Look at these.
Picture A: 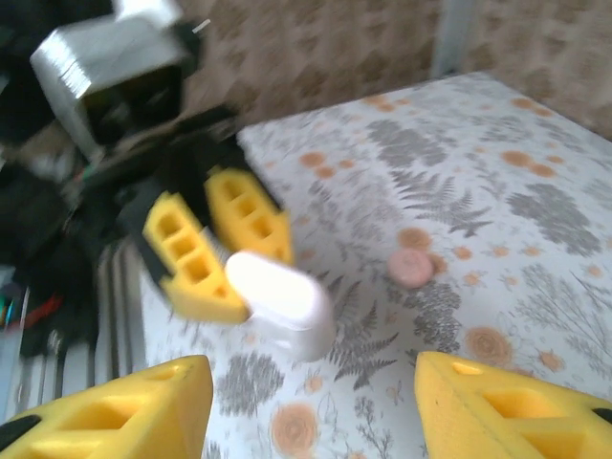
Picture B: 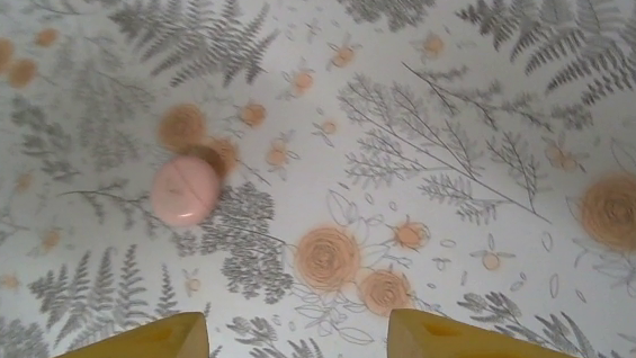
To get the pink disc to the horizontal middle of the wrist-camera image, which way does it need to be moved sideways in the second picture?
right

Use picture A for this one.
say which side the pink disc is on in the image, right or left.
right

